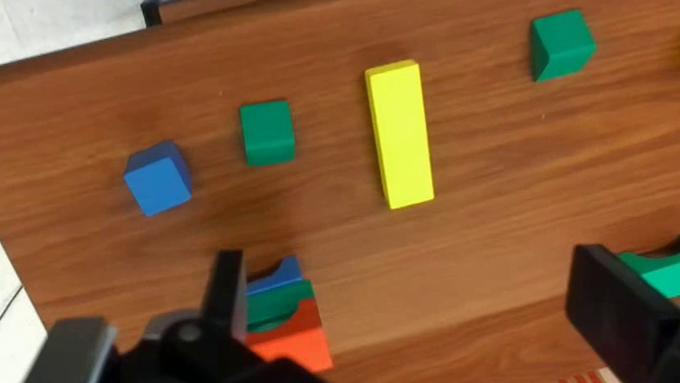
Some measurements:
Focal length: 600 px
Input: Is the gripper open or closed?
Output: The gripper is open.
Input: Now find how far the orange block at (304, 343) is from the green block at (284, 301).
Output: 4.2 centimeters
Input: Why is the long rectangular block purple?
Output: It's yellow, not purple.
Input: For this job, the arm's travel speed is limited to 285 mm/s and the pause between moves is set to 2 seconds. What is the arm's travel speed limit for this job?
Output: The travel speed limit is 285 mm/s.
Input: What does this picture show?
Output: Colored toy blocks are scattered on a wood-grain surface, with parts of a black gripper visible along the bottom and right side.
